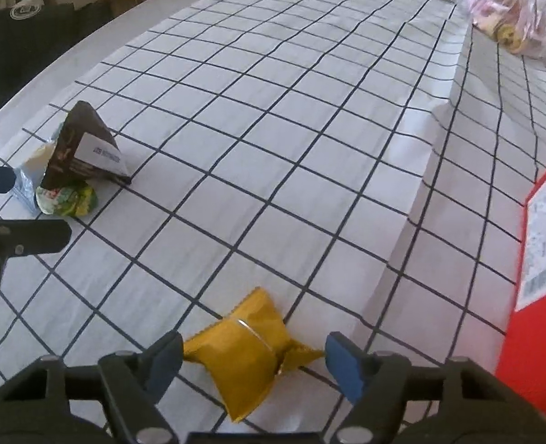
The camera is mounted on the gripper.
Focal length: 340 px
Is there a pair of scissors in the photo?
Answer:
No, there are no scissors in view.
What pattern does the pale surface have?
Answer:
It has a grid of dark lines crossing it.
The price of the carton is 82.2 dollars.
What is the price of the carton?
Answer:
82.2 dollars
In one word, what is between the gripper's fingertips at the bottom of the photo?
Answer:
Packet
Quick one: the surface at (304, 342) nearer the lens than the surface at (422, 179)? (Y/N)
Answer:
Y
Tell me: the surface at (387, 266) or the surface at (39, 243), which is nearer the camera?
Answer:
surface at (39, 243)
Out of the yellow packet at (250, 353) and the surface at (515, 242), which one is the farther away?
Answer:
surface at (515, 242)
